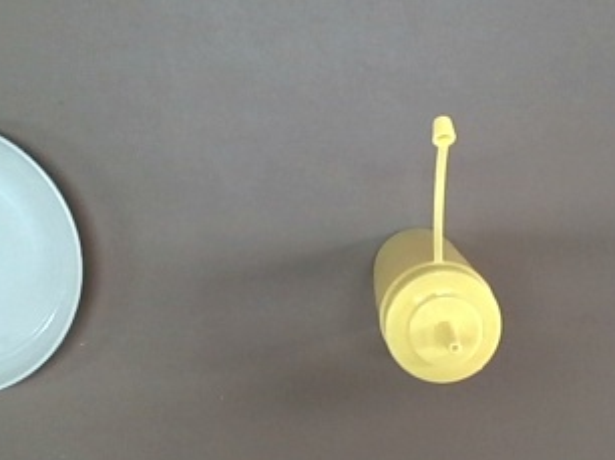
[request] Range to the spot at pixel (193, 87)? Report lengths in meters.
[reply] The camera is 0.556 meters from the spot at pixel (193, 87).
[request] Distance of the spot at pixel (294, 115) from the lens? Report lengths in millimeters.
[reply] Its depth is about 555 millimeters.
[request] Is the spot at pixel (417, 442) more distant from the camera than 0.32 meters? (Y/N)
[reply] Y
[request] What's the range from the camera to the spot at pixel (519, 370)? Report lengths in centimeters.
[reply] About 56.9 centimeters from the camera.
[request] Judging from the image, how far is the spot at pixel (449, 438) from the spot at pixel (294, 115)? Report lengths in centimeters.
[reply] My estimate is 26.7 centimeters.
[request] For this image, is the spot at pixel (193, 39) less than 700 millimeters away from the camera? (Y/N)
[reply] Y
